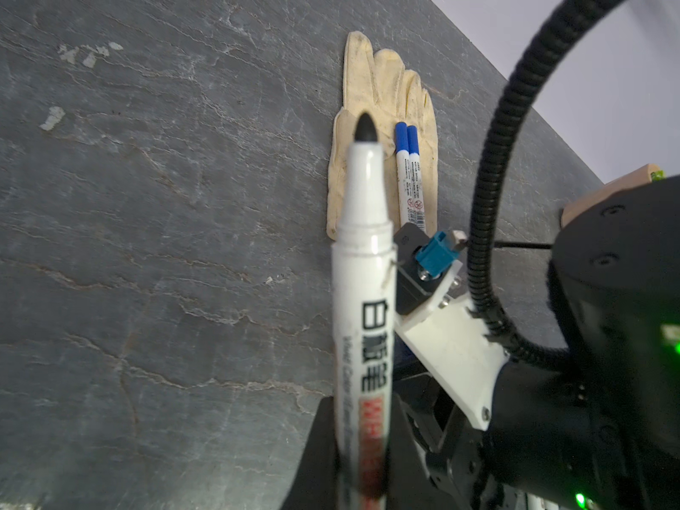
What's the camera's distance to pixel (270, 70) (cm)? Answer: About 27.0 centimetres.
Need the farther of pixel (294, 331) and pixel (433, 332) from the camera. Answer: Pixel (294, 331).
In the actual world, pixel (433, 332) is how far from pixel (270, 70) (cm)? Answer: About 26.1 centimetres.
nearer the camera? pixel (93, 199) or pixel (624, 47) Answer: Pixel (93, 199).
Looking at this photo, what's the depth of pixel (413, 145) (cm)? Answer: About 30.9 centimetres.
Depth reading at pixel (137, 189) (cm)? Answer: About 19.5 centimetres.
